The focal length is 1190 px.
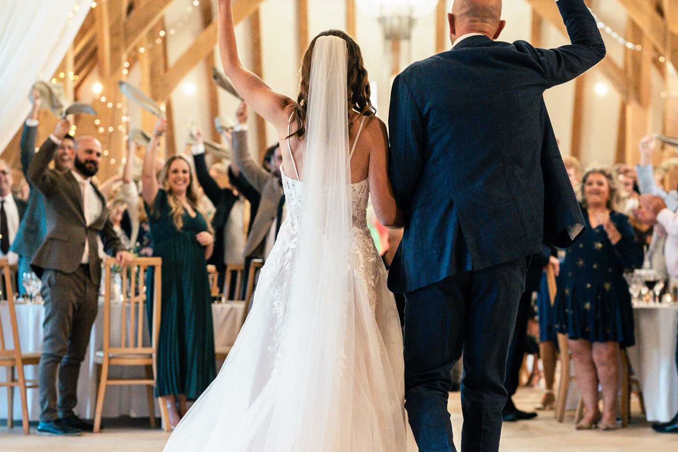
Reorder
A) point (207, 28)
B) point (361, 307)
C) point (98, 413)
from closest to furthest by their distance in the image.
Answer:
point (361, 307)
point (98, 413)
point (207, 28)

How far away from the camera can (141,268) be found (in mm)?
6237

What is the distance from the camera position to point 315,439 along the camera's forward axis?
2.97 metres

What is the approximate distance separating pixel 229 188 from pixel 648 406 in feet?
9.54

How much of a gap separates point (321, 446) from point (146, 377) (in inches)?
148

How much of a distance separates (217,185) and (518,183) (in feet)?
15.6

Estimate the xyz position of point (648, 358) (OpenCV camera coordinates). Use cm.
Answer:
(170, 73, 644)

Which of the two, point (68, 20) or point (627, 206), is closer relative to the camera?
point (68, 20)

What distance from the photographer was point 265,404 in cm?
307

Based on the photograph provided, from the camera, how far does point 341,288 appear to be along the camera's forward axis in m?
3.16

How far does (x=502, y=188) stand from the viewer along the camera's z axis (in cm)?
315

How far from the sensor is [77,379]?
6416 millimetres

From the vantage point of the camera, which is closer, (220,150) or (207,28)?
(220,150)

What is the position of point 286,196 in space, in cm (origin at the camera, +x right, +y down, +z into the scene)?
(-15, -8, 333)

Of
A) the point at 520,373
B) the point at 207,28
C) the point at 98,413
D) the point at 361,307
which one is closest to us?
the point at 361,307

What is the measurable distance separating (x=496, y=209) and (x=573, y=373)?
446 centimetres

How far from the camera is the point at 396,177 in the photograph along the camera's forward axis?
3.26 meters

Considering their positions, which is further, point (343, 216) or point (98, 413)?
point (98, 413)

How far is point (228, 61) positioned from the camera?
3312 mm

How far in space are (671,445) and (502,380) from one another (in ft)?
8.86

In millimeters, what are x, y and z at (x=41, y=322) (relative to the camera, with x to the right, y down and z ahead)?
(-1616, 523, 6556)

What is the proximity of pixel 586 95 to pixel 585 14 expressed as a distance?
16561 millimetres

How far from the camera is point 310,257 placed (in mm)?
3195
